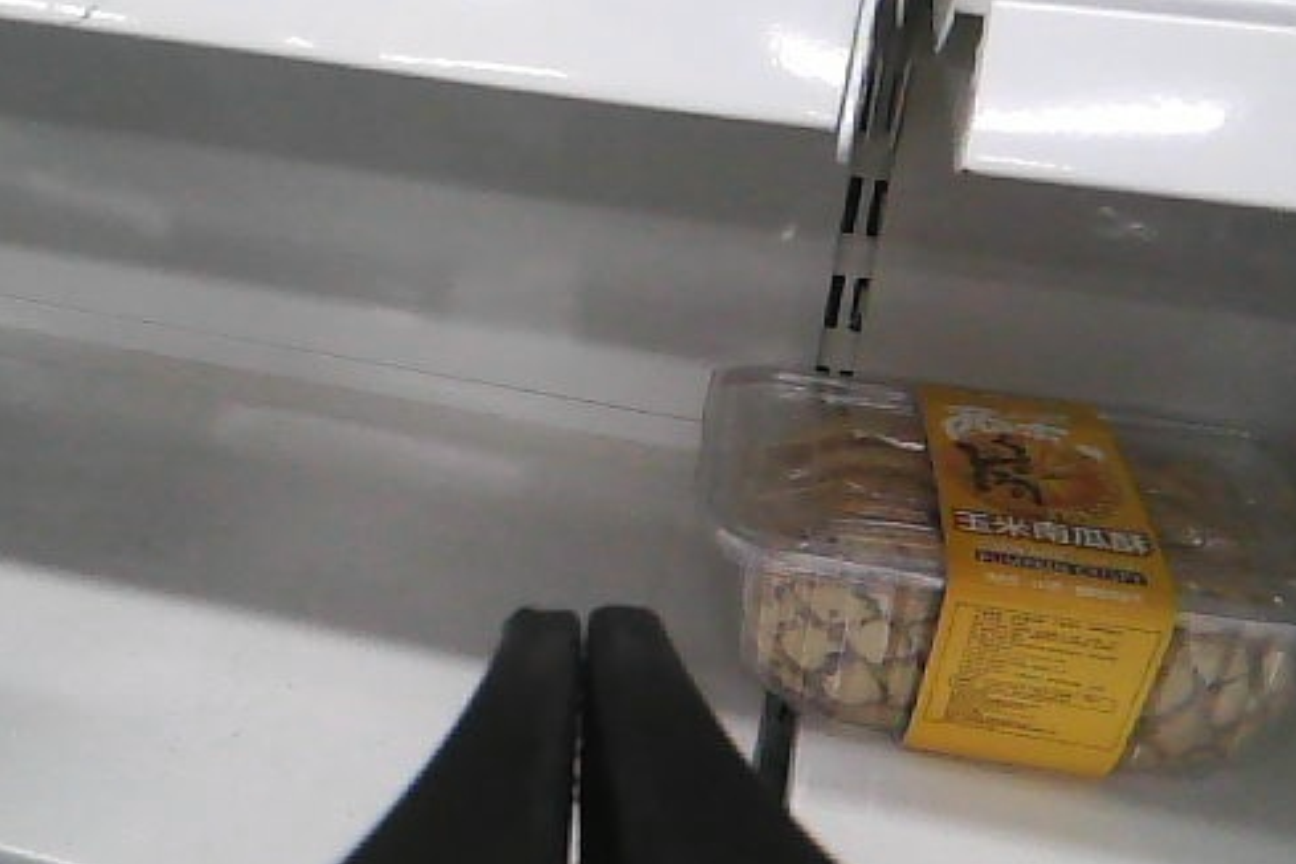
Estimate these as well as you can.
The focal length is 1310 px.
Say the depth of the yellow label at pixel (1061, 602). About 43.4 centimeters
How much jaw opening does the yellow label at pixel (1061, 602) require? About 7.4 centimeters
